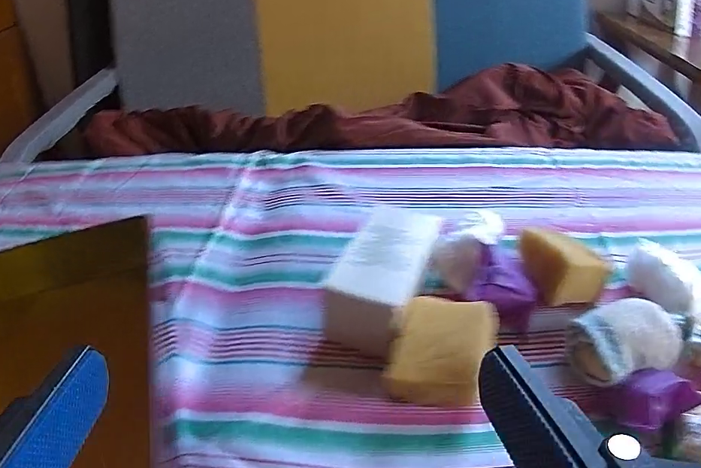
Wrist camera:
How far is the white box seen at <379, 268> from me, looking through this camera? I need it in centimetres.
Close to 28cm.

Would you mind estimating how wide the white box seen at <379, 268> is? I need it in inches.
Close to 2in.

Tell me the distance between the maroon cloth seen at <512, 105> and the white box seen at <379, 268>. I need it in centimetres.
Roughly 45cm.

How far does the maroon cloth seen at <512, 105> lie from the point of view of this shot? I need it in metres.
Approximately 0.60m.

